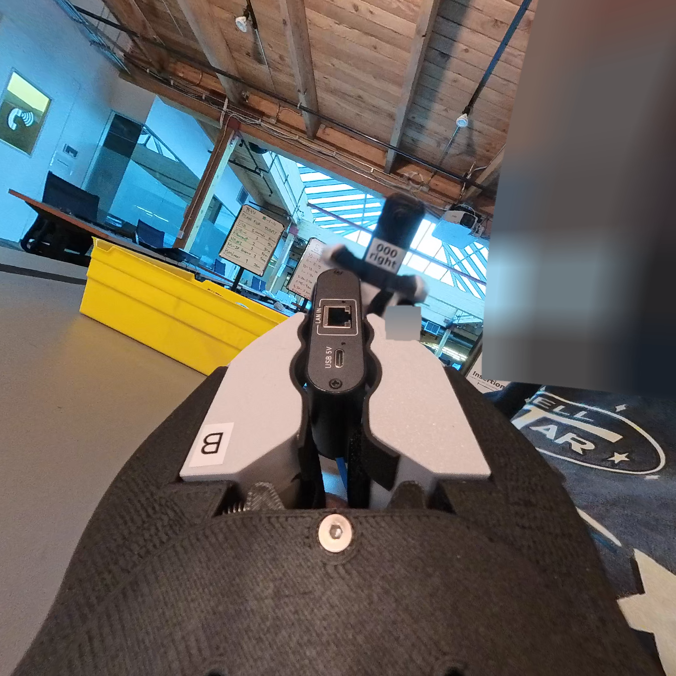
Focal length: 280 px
[INFO] the spot at (153, 174) camera range: 4.9 m
[INFO] proximity winner the spot at (158, 258) vs the spot at (508, 525): The spot at (508, 525)
[INFO] the spot at (219, 4) z distance from camera: 3.1 m
[INFO] farther of the spot at (258, 443) and the spot at (402, 130): The spot at (402, 130)
